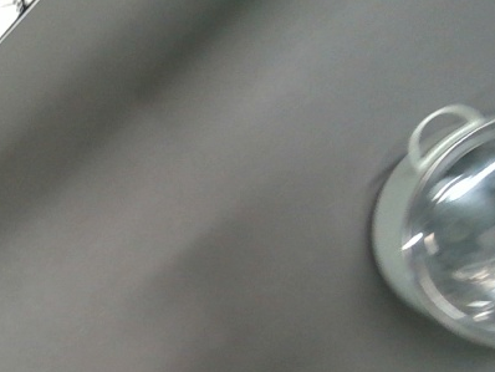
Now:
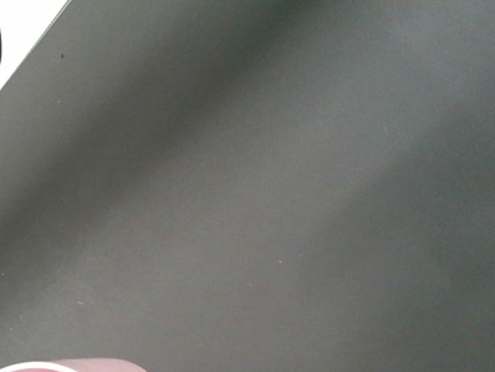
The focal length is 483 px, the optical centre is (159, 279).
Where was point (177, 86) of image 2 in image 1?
[27, 174]
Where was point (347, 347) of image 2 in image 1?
out of view
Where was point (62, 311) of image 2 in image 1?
out of view
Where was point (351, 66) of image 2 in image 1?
[153, 173]
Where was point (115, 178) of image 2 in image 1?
out of view
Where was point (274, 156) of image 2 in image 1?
[98, 233]
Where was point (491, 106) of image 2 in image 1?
[249, 212]
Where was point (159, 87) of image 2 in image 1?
[14, 173]
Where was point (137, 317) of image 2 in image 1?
out of view
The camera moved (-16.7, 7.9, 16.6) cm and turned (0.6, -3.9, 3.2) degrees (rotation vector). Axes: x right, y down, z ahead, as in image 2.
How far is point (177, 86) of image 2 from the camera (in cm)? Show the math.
In image 1: (27, 174)
Lens distortion: small
Corrected for the turn = (27, 174) rotated by (-0.6, 3.9, -3.2) degrees = (57, 187)
Parallax in x = 57 - 177 = -120 px
Pixels from centre = 57 - 159 = -102 px
Depth = (focal length * move right - pixels from centre * move ahead) / parallax = (483 * (-16.7) - (-102) * 16.6) / (-120) = (-8066.1 - (-1693.2)) / (-120) = -6372.9 / (-120) = 53.1 cm
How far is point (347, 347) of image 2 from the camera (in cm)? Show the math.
In image 1: out of view, so can't triangulate
Depth by eye: about 53.9 cm
